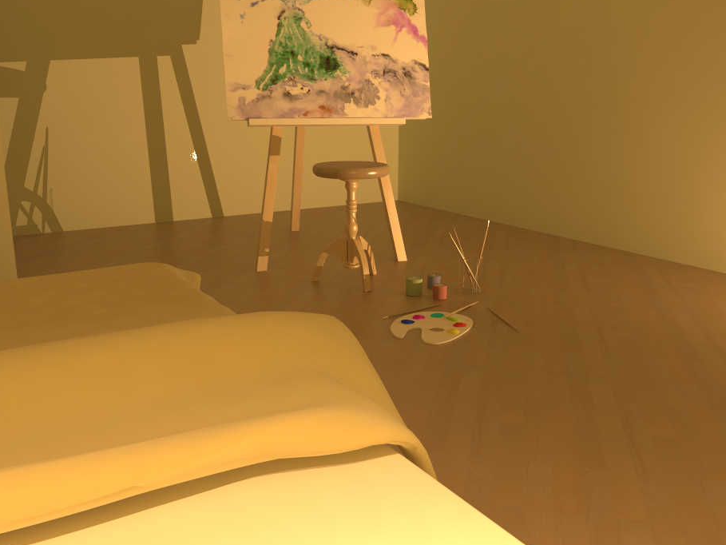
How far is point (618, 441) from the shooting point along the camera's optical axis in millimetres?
1811

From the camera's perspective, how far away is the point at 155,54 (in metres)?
4.59

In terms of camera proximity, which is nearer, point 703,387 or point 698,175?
point 703,387

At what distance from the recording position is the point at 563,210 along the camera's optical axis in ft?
14.2

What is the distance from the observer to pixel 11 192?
4321 mm

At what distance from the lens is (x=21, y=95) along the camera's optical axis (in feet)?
13.9

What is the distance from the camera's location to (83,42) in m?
4.35

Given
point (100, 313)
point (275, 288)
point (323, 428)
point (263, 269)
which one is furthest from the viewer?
point (263, 269)

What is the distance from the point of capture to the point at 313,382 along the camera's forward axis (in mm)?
1125

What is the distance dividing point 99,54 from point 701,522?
420 centimetres

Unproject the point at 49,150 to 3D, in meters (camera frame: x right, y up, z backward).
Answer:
(-1.92, 0.75, -4.38)

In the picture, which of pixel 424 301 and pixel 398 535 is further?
pixel 424 301

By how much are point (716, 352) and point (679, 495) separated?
3.36 feet

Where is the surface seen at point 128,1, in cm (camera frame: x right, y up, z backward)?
(-146, 169, -444)

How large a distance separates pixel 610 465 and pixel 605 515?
0.22m

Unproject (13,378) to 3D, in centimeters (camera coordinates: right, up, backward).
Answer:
(-49, -15, -101)

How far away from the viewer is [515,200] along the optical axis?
4679 millimetres

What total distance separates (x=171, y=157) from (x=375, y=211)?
1508 millimetres

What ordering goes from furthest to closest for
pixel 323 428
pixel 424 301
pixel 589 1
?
pixel 589 1 > pixel 424 301 > pixel 323 428

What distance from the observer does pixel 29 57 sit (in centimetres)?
421

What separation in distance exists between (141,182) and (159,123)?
41cm

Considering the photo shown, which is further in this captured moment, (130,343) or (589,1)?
(589,1)

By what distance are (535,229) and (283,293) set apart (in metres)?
2.07
